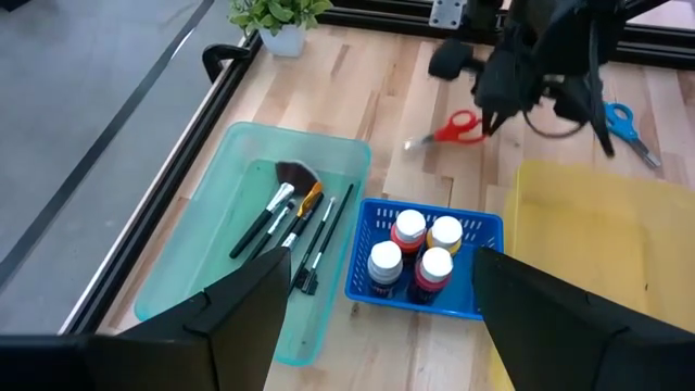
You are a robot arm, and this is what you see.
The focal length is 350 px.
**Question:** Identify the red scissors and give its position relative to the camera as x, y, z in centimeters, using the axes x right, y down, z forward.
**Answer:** 16.4, -11.2, 51.6

